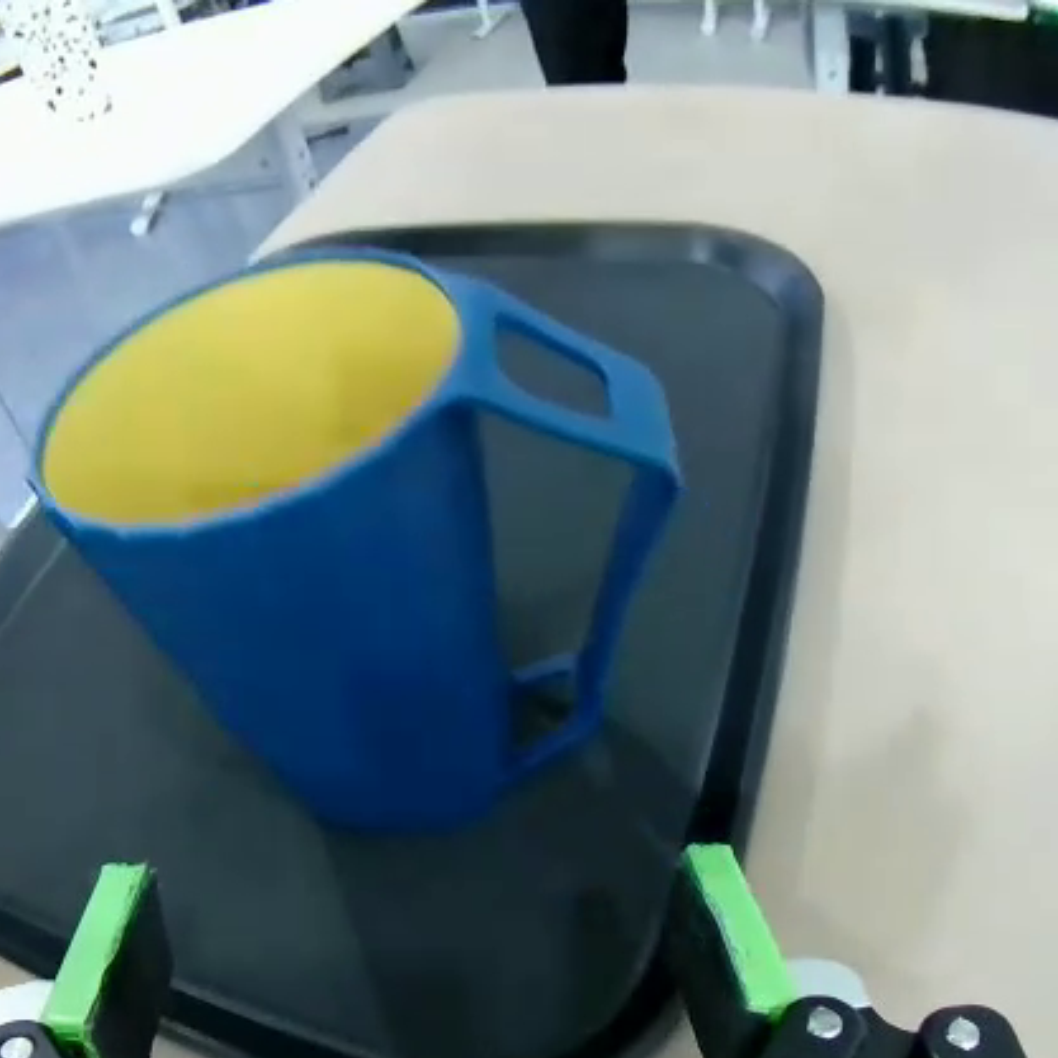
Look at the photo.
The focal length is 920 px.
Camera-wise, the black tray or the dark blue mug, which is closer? the dark blue mug
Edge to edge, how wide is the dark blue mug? around 9.2 centimeters
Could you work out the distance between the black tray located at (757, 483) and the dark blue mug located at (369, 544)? around 17.3 centimeters
